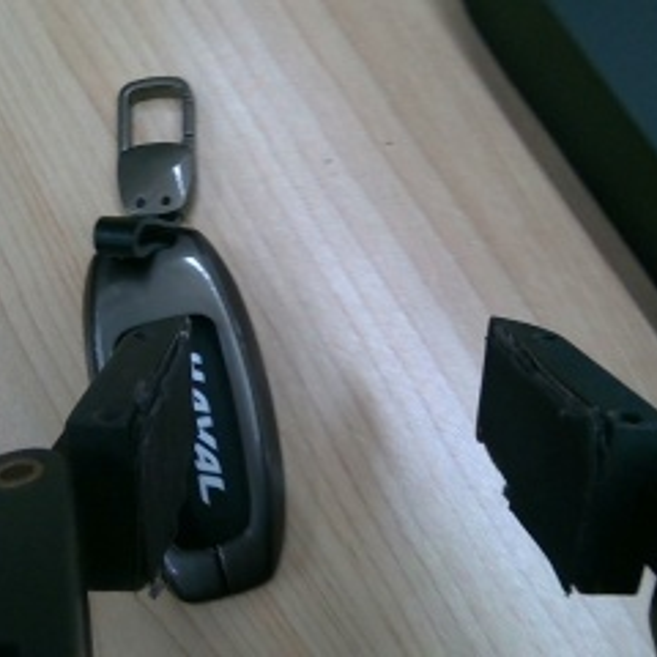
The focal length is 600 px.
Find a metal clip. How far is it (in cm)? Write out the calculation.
Location: (157, 165)
Opposite edges: (121, 147), (190, 147)
Span in the image = 190 - 121 = 69 px
True span ≈ 1.9 cm
Distance = focal length * true span / span in the image = 600 * 1.9 / 69 = 16.5 cm
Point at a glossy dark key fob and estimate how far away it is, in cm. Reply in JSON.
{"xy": [176, 283], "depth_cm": 14.2}
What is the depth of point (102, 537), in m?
0.071
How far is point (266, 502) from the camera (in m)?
0.138
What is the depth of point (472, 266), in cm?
16.4
